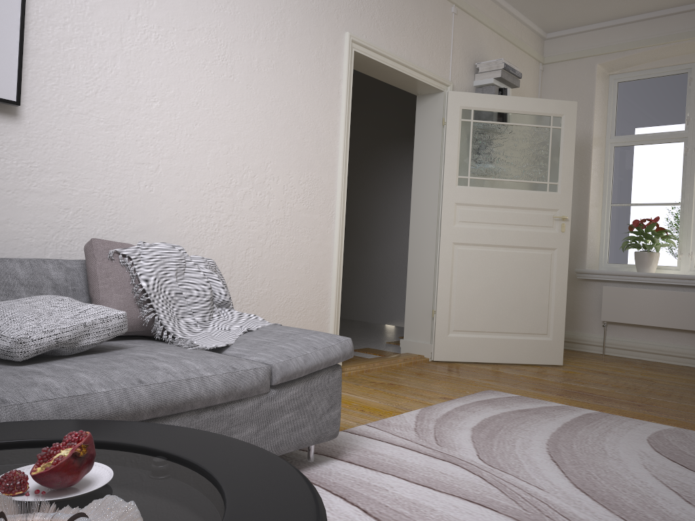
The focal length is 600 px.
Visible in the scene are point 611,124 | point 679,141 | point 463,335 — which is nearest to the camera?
point 463,335

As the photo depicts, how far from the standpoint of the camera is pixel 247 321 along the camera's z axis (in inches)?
102

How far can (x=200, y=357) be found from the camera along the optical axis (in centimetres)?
199

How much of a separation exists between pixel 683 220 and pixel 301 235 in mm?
3927

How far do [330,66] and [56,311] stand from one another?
2.48 metres

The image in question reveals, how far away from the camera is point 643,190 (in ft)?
19.6

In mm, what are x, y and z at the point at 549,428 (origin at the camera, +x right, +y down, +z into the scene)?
(885, 832, 2990)

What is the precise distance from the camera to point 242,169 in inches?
131

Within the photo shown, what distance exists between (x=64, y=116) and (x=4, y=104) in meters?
0.23

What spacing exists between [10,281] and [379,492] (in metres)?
1.50

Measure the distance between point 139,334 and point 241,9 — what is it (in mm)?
1913

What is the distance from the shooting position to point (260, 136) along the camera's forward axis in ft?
11.2

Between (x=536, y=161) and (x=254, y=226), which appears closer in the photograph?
(x=254, y=226)

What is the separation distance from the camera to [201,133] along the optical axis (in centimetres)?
312

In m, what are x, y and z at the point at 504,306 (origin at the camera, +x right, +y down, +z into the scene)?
(1.08, 0.37, 4.86)

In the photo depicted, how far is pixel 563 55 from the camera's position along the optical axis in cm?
608

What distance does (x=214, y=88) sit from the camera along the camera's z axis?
10.4ft

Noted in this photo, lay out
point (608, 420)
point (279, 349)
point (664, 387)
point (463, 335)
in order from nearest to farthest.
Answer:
1. point (279, 349)
2. point (608, 420)
3. point (664, 387)
4. point (463, 335)

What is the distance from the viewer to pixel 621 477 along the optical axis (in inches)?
91.7

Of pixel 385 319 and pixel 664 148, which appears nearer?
pixel 664 148

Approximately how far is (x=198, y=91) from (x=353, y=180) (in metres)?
4.82

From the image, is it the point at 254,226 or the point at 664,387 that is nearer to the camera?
the point at 254,226

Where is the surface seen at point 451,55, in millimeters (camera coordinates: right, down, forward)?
(651, -1677, 4895)
